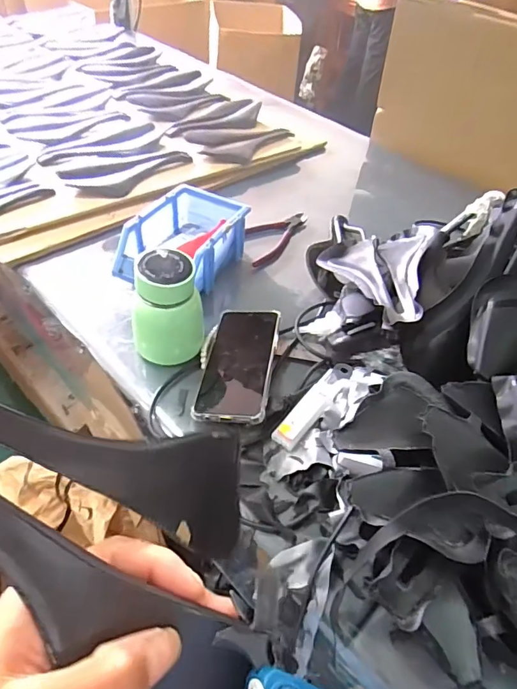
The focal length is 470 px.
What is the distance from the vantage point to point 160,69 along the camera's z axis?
1.22 m

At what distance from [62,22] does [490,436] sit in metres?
1.67

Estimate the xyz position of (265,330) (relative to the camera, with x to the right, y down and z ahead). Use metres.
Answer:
(0.008, -0.017, 0.571)

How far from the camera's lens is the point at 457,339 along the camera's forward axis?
488 millimetres

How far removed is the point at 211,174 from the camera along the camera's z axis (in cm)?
84.9

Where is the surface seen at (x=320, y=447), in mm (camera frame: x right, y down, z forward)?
(63, 105, 482)

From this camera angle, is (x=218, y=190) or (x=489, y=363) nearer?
(x=489, y=363)

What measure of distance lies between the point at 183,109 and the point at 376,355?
2.585 feet

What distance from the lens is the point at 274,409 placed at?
503 millimetres

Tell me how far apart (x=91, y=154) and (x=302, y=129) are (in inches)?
17.85

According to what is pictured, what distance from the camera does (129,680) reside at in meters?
0.17

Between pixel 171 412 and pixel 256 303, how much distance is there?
0.867 ft

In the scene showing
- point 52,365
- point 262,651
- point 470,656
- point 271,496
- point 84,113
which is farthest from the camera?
point 52,365

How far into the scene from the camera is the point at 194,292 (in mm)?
525

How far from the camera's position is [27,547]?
0.580 ft

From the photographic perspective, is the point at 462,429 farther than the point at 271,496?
No

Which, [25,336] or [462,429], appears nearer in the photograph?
[462,429]

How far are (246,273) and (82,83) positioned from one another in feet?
2.39

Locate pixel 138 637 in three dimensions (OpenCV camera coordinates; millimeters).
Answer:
(-46, 112, 180)

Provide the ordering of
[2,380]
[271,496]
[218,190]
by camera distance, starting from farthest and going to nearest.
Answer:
[2,380]
[218,190]
[271,496]

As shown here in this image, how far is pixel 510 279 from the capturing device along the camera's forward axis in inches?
18.92

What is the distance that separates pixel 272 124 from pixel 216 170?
262 millimetres

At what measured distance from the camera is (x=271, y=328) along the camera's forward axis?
57.4 centimetres
